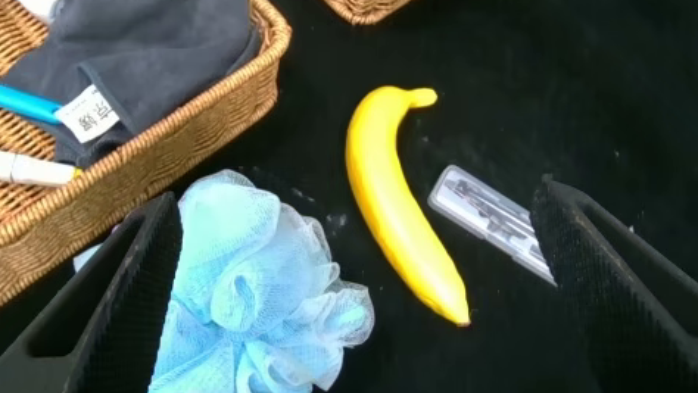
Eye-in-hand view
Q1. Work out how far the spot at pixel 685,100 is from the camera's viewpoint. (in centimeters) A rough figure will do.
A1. 48 centimeters

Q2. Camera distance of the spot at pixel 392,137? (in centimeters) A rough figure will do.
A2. 35 centimeters

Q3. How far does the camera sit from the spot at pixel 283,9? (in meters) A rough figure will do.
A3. 0.40 meters

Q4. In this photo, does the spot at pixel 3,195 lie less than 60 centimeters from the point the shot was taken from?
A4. yes

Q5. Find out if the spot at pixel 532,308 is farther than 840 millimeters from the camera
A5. no

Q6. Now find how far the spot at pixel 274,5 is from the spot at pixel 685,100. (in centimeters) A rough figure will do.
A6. 40 centimeters

